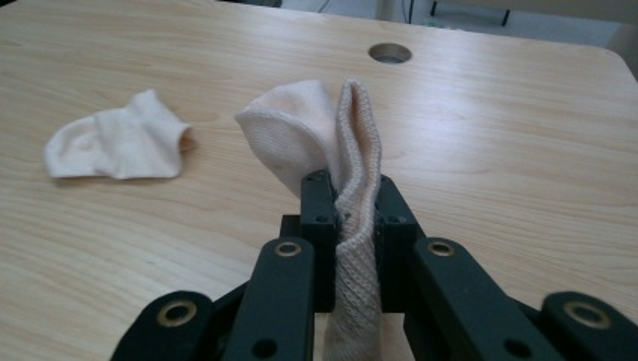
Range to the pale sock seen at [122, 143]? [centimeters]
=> 24.9
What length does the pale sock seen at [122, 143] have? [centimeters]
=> 11.0
